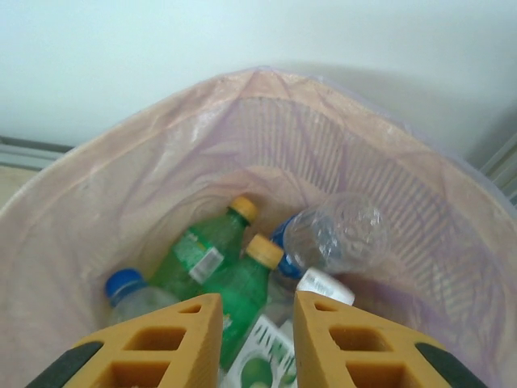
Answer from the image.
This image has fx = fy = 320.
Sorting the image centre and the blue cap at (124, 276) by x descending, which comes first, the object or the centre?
The centre.
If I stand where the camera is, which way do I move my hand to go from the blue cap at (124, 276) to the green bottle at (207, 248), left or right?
Right.
